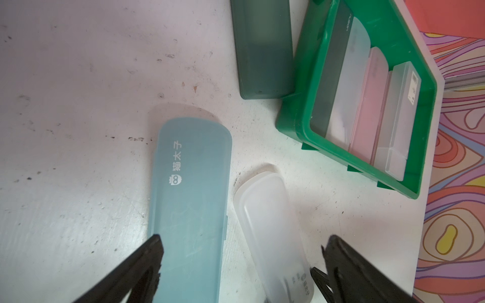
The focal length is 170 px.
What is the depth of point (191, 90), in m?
0.18
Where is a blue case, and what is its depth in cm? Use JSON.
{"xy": [187, 219], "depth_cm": 16.5}
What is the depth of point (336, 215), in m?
0.31
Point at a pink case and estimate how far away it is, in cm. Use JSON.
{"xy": [369, 110], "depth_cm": 31.0}
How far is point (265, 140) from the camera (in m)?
0.23
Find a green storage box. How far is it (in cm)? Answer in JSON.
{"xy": [378, 14], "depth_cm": 26.9}
